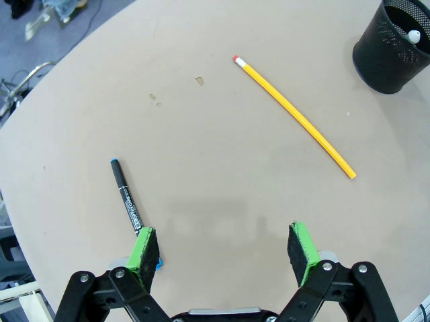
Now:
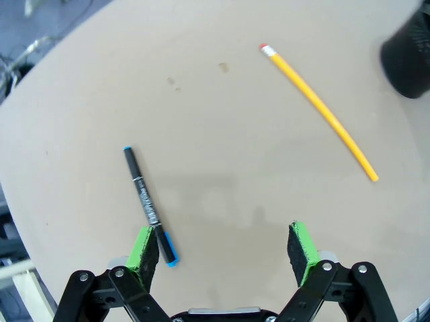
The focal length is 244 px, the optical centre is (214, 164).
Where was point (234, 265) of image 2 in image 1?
[217, 268]
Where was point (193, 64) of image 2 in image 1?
[172, 80]
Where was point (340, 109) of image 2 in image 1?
[314, 111]
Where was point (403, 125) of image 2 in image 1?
[381, 121]
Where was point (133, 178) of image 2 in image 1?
[119, 187]
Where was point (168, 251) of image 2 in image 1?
hidden
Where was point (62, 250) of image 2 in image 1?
[58, 258]
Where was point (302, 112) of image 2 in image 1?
[275, 117]
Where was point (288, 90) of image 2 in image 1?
[260, 97]
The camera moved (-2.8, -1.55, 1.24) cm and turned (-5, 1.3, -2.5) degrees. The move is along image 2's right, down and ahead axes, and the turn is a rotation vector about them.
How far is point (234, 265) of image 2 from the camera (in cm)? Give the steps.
In image 1: (217, 268)
Lens distortion: too large to triangulate
Estimated depth ≈ 23.4 cm
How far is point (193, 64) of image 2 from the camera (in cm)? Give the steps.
In image 1: (172, 80)
Lens distortion: too large to triangulate
Estimated depth ≈ 24.6 cm
